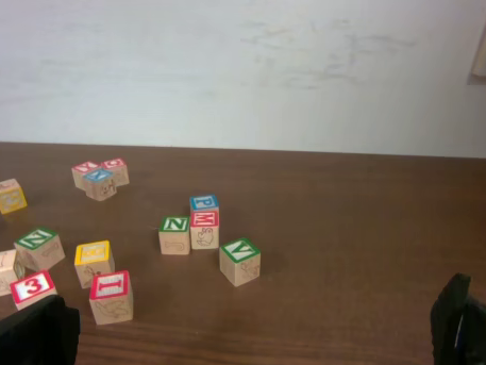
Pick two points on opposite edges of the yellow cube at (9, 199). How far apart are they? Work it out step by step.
Real size: about 3.9 cm
Endpoints: (3, 181), (13, 211)
Size in the image = sqrt((13 - 3)^2 + (211 - 181)^2) = 32 px
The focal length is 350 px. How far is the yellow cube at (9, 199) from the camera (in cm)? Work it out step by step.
Distance from the camera = focal length * real size / size in the image = 350 * 3.9 / 32 = 42.7 cm
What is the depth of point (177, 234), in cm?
36.3
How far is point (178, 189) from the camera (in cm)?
49.7
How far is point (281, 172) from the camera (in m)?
0.546
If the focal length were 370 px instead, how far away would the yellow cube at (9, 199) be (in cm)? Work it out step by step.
Distance from the camera = focal length * real size / size in the image = 370 * 3.9 / 32 = 45.1 cm
